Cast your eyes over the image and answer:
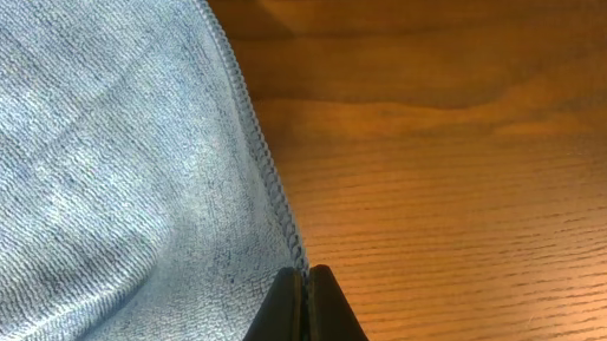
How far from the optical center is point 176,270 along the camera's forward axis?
162 mm

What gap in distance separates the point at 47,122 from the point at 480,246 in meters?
0.207

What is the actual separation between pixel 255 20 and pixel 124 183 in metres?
0.089

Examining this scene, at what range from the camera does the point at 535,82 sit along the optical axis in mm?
188

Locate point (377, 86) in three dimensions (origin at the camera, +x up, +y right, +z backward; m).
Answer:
(0.039, 0.034, -0.177)

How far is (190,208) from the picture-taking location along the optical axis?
0.161 m

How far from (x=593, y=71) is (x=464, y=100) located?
7.1 centimetres

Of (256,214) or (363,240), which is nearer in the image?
(256,214)

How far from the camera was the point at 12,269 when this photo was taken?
0.507 feet

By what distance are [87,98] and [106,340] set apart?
0.331 feet

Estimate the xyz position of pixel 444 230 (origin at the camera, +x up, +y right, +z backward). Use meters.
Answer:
(-0.030, 0.070, -0.193)

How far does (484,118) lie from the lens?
187 millimetres

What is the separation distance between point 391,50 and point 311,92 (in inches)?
1.67

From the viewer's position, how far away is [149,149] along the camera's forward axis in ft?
0.520

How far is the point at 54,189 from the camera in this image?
155 millimetres

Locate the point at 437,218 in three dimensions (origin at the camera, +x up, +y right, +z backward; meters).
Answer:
(-0.024, 0.066, -0.191)

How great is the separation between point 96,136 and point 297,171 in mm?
86

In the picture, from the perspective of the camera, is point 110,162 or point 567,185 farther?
point 567,185

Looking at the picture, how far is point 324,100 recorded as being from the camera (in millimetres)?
175

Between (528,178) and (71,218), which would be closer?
(71,218)

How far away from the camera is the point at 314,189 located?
0.180 m
